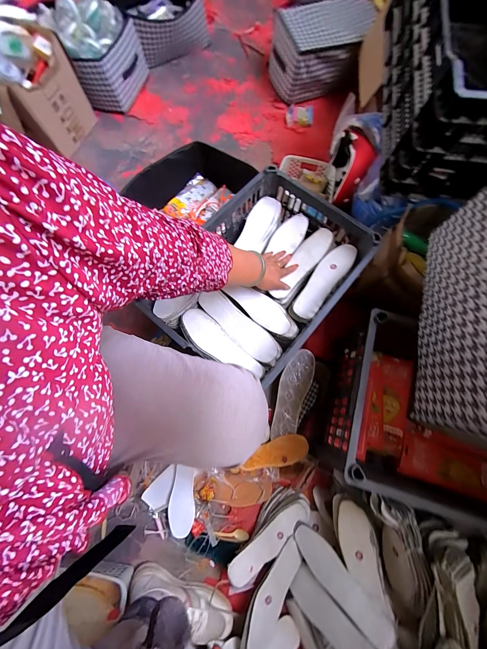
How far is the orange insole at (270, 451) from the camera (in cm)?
64.8
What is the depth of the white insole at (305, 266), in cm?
65.3
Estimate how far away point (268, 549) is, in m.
0.584
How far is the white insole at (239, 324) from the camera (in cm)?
59.3
